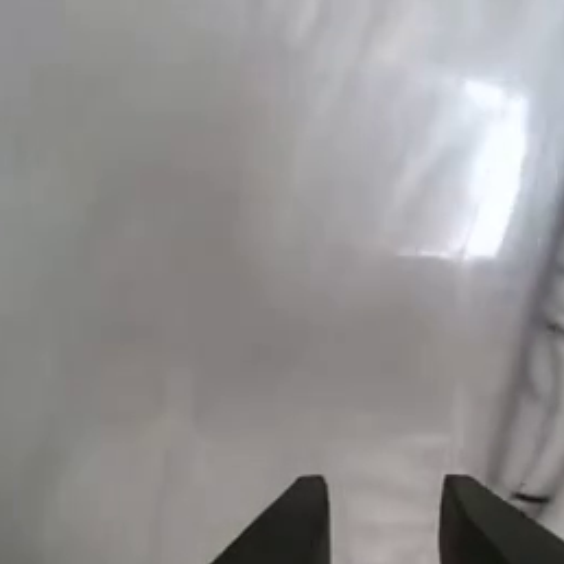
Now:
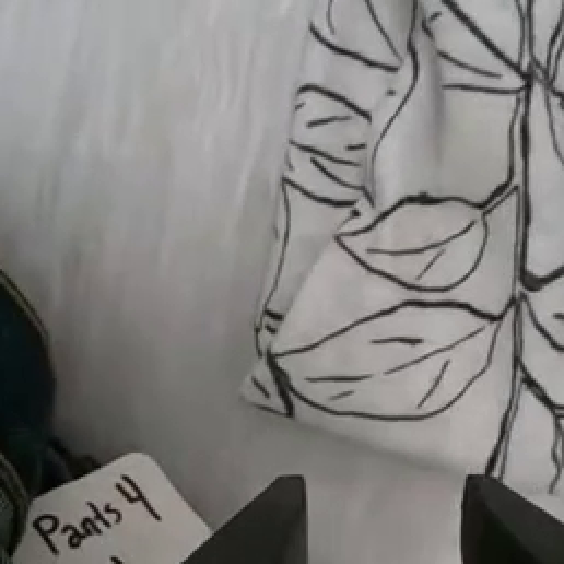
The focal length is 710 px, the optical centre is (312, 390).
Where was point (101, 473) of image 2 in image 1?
out of view
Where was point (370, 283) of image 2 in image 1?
out of view
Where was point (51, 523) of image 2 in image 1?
out of view
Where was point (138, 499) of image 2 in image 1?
out of view
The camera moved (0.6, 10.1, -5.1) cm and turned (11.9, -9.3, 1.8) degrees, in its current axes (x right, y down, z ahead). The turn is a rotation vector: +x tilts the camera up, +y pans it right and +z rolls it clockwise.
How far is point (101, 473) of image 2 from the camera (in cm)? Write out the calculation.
Match in image 1: out of view, so can't triangulate
Depth by eye ≈ 15.8 cm
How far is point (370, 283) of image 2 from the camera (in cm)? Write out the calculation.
Match in image 1: out of view, so can't triangulate
Depth by eye ≈ 17.0 cm
